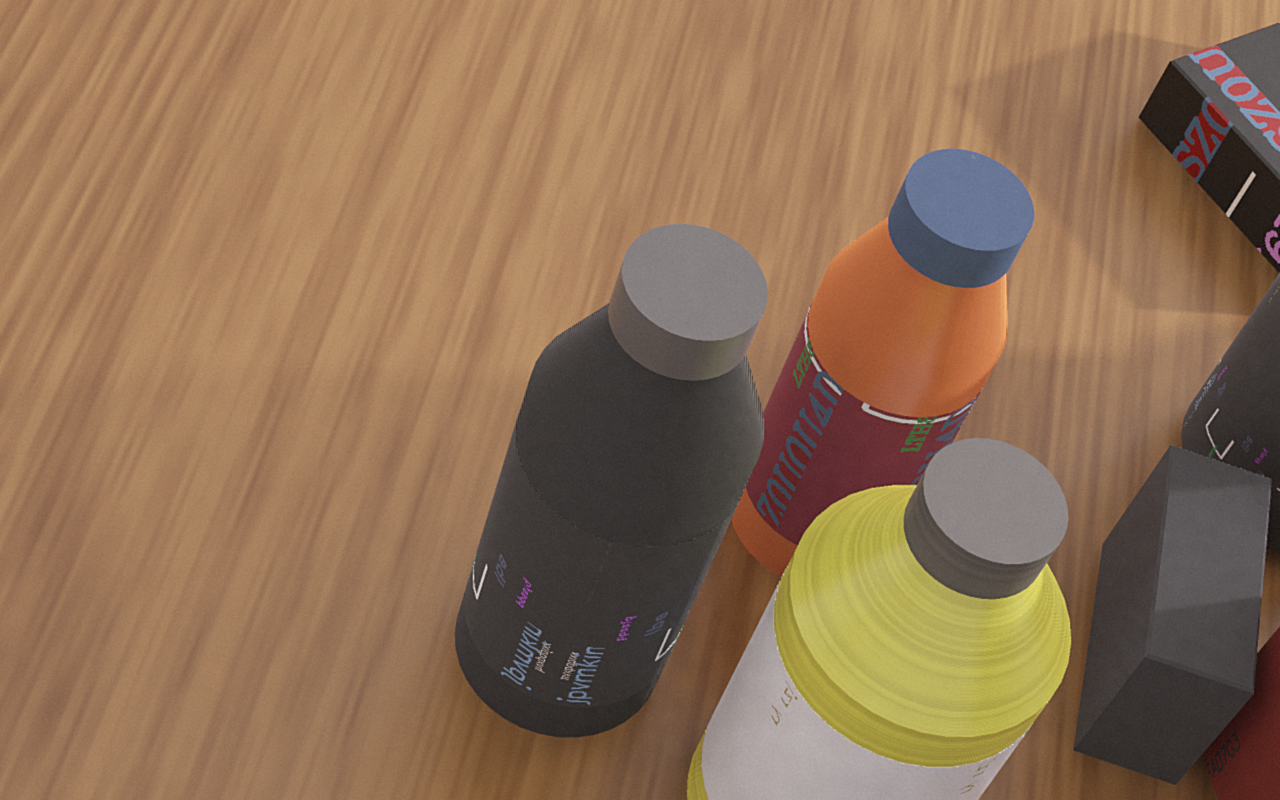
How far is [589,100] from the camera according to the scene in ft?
2.256

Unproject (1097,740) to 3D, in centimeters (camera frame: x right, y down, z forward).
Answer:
(11.4, 8.5, 58.1)

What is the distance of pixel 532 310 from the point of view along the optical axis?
63.4 centimetres

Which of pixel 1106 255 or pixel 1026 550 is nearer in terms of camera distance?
pixel 1026 550

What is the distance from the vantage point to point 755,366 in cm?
64.0

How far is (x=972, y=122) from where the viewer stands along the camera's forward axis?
719 millimetres

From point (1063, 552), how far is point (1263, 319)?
81 mm

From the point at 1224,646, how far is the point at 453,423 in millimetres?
202

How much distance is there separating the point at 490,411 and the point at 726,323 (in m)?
0.164

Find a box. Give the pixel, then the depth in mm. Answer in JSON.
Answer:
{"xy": [1175, 616], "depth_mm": 559}

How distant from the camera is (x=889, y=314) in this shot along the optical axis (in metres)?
0.526

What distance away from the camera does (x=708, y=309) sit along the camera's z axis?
1.506 ft

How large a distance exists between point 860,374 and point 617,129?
0.572 feet

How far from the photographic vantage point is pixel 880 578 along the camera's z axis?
1.538 feet

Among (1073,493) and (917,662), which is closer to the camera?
(917,662)

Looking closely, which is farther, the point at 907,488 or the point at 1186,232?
the point at 1186,232

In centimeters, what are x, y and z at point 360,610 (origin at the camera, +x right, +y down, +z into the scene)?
(-6.8, 5.1, 56.6)

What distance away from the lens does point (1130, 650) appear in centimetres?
56.5
